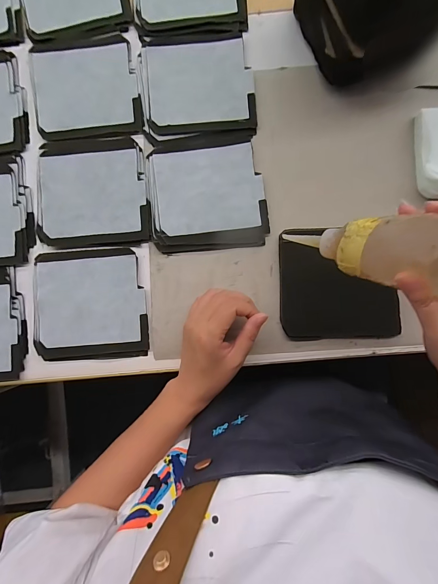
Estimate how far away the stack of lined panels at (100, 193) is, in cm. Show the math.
Edge pixels: (37, 194), (146, 194)
Actual size ≈ 14.0 cm
Size in the image = 146 - 37 = 109 px
Focal length ≈ 300 px
Depth = focal length × actual size / size in the image = 300 × 14.0 / 109 = 38.5 cm
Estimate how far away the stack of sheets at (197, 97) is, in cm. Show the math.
Edge pixels: (142, 100), (254, 87)
Actual size ≈ 14.5 cm
Size in the image = √((254 - 142)² + (100 - 87)²) = 113 px
Depth = focal length × actual size / size in the image = 300 × 14.5 / 113 = 38.5 cm
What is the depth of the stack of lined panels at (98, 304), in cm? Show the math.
Edge pixels: (33, 304), (146, 304)
Actual size ≈ 14.0 cm
Size in the image = 146 - 33 = 113 px
Depth = focal length × actual size / size in the image = 300 × 14.0 / 113 = 37.2 cm
